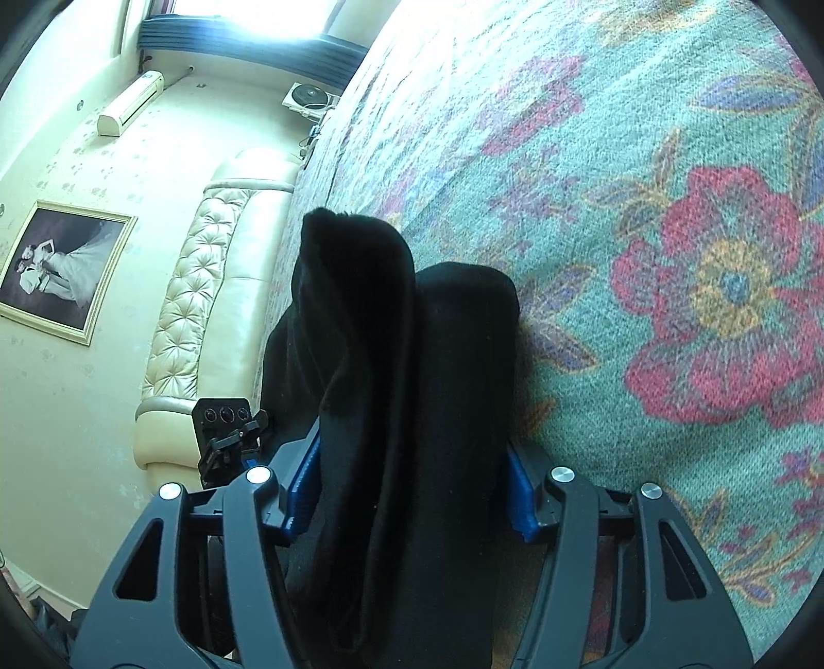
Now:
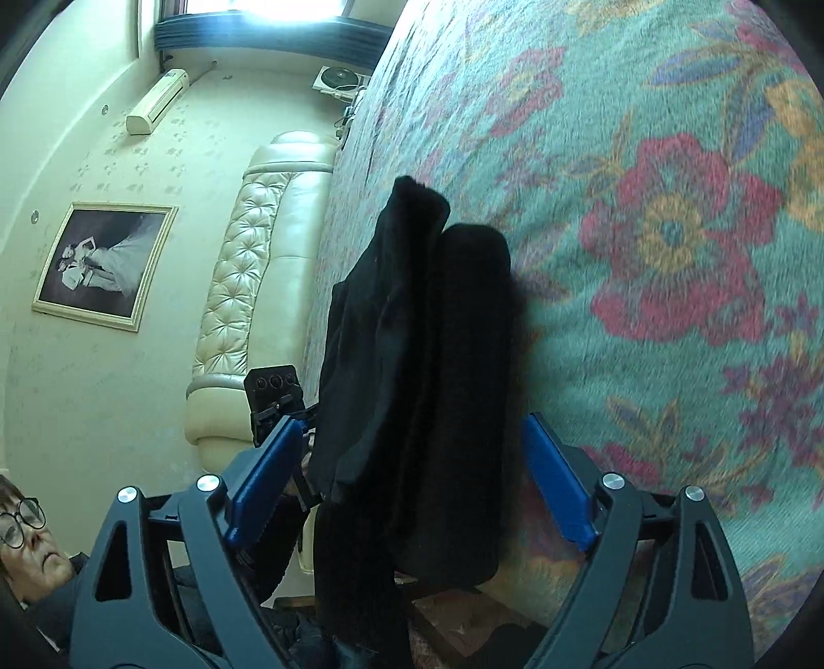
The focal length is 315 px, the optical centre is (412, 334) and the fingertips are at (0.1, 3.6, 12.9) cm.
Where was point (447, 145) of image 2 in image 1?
[424, 163]
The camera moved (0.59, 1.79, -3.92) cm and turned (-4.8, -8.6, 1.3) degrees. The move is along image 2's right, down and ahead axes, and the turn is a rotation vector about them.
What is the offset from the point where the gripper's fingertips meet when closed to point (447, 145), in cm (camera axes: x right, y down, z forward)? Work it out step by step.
In image 1: (424, 163)
Lens distortion: too large to triangulate
Estimated depth ≈ 24.1 cm
Right of the camera ≈ 3.1 cm
Down from the camera ≈ -16.7 cm
From the fingertips = (right, down, depth) - fingertips = (3.1, -16.7, 24.1) - (0.1, 3.6, 12.9) = (3.0, -20.3, 11.2) cm
Would the fingertips close on that exact spot? no
